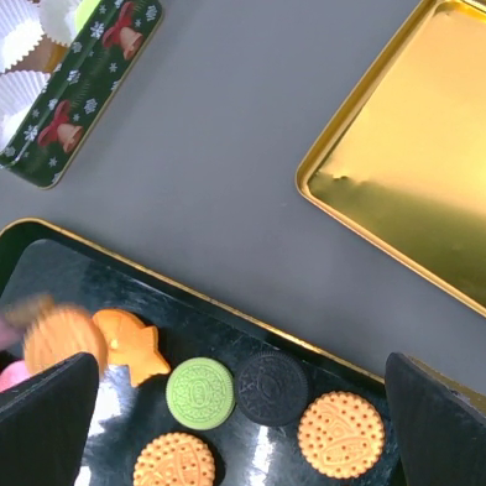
(1) Seen through the front of a slide of this image, which side holds the square green tin at [88, 71], left or right?
a) right
b) left
Solution: b) left
(2) From the camera's viewpoint, should the black disc at [272, 390] be moved left or right to close the sideways gap to the orange fish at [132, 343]?
a) left
b) right
Solution: a) left
(3) Assuming x increases rightward, does the square green tin at [88, 71] have a smaller x-coordinate than the image's centre pixel?
a) no
b) yes
Solution: b) yes
(4) Which way would a fan aimed from the orange fish at the black disc at [272, 390] push the air, left or right as seen by the camera?
a) left
b) right
Solution: b) right
